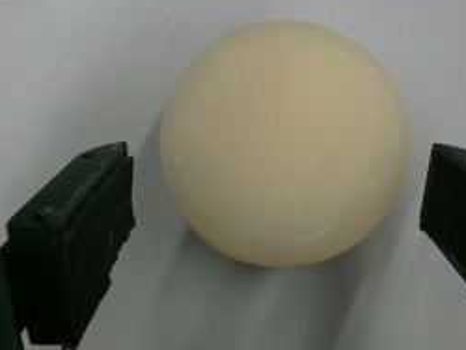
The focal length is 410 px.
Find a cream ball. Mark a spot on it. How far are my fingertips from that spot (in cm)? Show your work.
Where the fingertips would meet: at (276, 168), depth ~ 11.4 cm
Cream ball: at (284, 131), depth ~ 9.9 cm
Forward = object depth - fingertip depth = 9.9 - 11.4 = -1.5 cm
Right of the fingertips ~ 0.1 cm
Down from the fingertips ~ -1.0 cm
Total distance = sqrt(forward**2 + right**2 + down**2) = sqrt((-1.5)**2 + 0.1**2 + (-1.0)**2) = 1.8 cm
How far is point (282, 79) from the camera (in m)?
0.102
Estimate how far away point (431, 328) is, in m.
0.124
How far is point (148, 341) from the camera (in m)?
0.127
